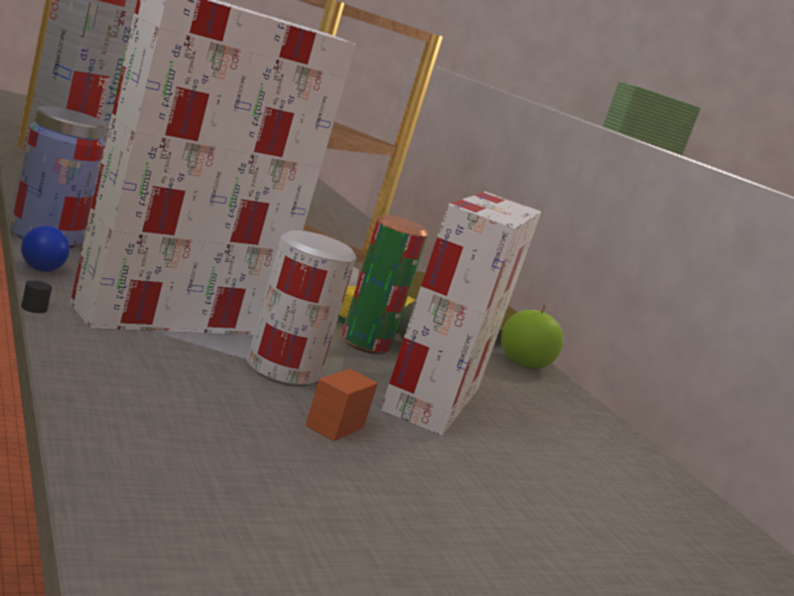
1. does the ball at (45, 248) sit further than 70 cm away from the lens
Yep
2. How far does the can at (301, 308) lie from the point of view of this shot in centimetres?
77.1 cm
3. Tell me which of the cap at (36, 297) and the jar at (59, 173) is more distant from the lens.
The jar
